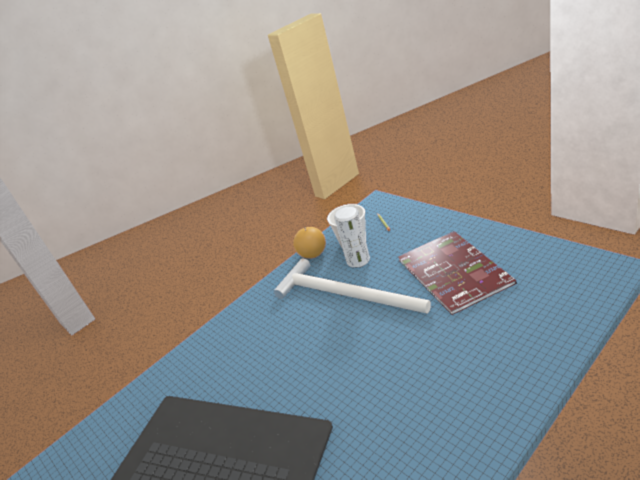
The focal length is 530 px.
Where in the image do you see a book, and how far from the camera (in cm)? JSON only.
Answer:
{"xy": [456, 272], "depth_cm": 107.5}

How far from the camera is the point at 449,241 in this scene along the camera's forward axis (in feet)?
3.81

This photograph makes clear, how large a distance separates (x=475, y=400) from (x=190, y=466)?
1.535 ft

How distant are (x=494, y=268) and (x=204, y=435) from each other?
0.63 m

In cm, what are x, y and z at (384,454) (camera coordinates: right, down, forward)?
(9.7, 32.4, 80.0)

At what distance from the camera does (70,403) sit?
229.9 cm

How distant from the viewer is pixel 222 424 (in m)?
0.91

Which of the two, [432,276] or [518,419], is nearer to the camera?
[518,419]

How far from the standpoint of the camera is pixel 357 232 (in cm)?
113.0

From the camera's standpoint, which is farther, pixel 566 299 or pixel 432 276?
pixel 432 276

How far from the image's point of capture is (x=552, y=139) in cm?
229.5

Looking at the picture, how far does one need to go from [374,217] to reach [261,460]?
681 mm

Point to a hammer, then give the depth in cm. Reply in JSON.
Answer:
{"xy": [347, 290], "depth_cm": 109.6}

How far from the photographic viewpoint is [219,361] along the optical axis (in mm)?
1051

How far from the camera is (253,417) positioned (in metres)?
0.90

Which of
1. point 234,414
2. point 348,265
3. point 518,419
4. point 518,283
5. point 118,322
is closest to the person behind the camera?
point 518,419

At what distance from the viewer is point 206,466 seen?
0.85 m

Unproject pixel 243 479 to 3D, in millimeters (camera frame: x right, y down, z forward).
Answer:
(-117, 366, 811)

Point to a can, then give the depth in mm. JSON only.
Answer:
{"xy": [352, 237], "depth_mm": 1132}

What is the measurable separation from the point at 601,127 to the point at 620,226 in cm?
46.8
